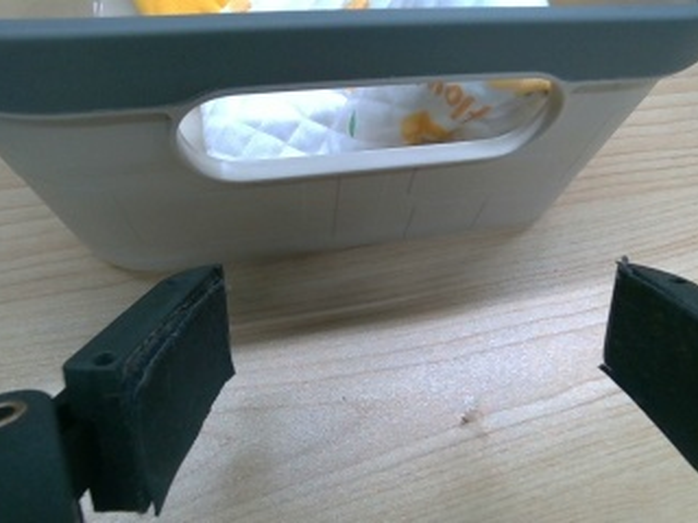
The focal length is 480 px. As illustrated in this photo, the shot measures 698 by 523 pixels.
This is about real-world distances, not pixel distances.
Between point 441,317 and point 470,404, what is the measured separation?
0.03 metres

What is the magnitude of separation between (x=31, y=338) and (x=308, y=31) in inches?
4.81

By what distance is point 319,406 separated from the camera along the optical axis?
13.7 cm

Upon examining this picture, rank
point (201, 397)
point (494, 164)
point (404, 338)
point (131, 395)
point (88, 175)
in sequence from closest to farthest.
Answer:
point (131, 395) → point (201, 397) → point (88, 175) → point (494, 164) → point (404, 338)

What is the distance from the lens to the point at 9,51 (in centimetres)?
7.3

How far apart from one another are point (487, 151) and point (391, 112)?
0.03 m

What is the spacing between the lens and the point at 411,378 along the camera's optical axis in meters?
0.14

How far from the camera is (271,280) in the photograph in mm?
157

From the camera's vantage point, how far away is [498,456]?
133 mm

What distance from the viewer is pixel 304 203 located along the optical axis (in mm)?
127

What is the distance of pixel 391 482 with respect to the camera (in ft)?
0.42

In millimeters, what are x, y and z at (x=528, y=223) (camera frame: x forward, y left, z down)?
(173, -67, -14)

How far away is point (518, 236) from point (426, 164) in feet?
0.24

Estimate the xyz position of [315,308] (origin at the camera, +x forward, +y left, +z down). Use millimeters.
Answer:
(153, 11, 15)

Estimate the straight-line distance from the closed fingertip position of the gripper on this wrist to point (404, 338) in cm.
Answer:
4.0

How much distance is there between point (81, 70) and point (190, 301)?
4.1 cm

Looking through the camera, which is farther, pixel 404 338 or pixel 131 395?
pixel 404 338

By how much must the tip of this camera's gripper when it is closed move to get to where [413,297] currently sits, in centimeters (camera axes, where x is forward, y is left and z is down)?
(4.4, -0.7, 0.4)

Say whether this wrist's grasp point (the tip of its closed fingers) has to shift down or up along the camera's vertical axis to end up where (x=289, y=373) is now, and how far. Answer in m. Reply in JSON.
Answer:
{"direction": "down", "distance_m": 0.026}

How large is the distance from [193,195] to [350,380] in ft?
0.23

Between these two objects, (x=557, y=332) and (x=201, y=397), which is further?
(x=557, y=332)

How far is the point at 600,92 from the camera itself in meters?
0.11

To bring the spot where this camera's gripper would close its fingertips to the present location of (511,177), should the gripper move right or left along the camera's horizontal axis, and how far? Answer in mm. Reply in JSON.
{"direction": "right", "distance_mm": 33}

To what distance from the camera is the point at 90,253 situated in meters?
0.16

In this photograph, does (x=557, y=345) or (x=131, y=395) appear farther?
(x=557, y=345)

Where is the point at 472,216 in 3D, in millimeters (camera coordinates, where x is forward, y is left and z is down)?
(155, -41, -15)

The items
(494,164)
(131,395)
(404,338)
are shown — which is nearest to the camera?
(131,395)
